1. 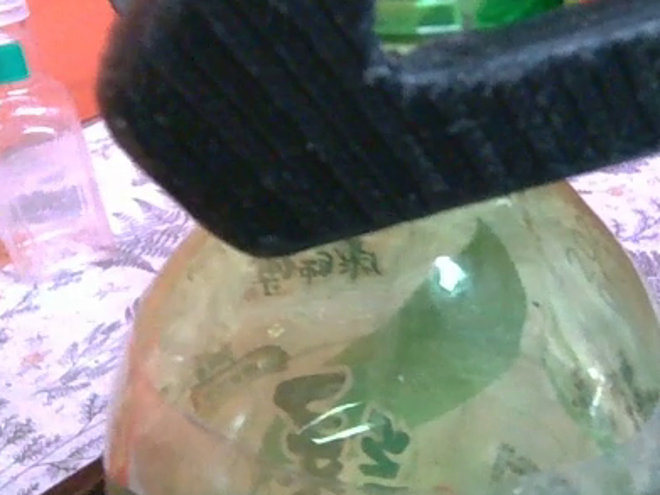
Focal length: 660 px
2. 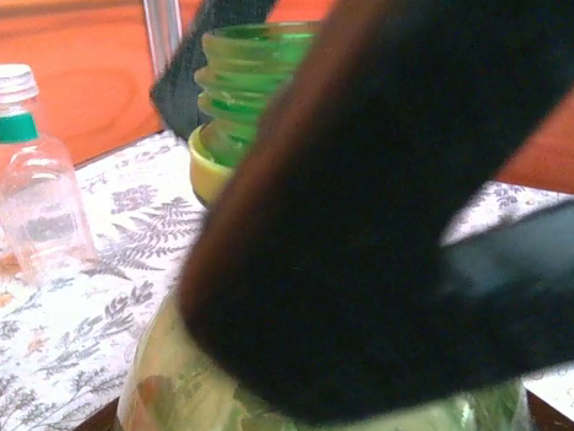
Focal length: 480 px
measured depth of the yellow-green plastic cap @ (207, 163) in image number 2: 77 millimeters
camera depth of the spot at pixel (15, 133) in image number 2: 345 millimeters
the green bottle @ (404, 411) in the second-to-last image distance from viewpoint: 60 millimeters
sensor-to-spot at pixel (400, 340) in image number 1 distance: 62 millimeters
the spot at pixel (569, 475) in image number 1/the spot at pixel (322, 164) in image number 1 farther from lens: the spot at pixel (569, 475) in image number 1
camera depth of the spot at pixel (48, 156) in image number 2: 362 millimeters
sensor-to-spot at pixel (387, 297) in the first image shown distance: 63 millimeters
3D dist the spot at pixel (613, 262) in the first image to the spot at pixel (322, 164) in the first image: 49 millimeters
